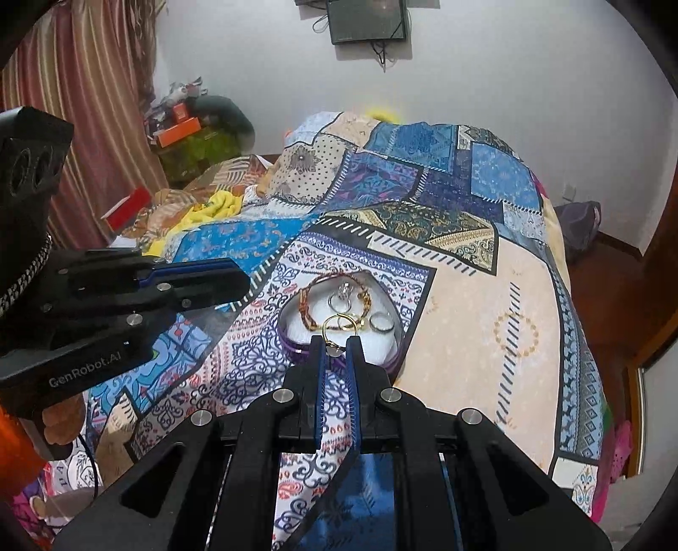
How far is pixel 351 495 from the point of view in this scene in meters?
0.125

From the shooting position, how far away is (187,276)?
0.383 ft

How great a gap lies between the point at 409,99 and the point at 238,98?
45.20 inches

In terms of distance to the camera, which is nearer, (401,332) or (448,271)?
(401,332)

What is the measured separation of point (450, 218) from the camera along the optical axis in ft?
1.094

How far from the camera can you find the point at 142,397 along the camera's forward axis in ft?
0.640

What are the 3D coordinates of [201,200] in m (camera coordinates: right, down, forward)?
(-0.535, -0.334, 0.972)

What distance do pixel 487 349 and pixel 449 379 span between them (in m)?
0.053

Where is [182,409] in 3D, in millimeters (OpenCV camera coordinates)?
(-131, 115, 187)

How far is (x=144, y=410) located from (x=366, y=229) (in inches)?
12.68

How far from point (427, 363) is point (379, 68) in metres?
1.479

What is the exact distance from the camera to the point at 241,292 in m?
0.133

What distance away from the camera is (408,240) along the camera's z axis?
30.7cm

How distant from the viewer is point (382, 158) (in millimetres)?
605

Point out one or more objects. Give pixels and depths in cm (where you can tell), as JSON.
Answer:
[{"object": "gold chain bracelet", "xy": [306, 312]}, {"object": "purple-rimmed jewelry box", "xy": [296, 346], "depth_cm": 19.1}, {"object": "thin gold ring", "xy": [334, 321]}, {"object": "silver ring", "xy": [381, 324]}]

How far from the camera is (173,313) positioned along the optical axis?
0.331 feet

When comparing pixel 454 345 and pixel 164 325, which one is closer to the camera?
pixel 164 325

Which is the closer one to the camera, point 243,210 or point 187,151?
point 243,210
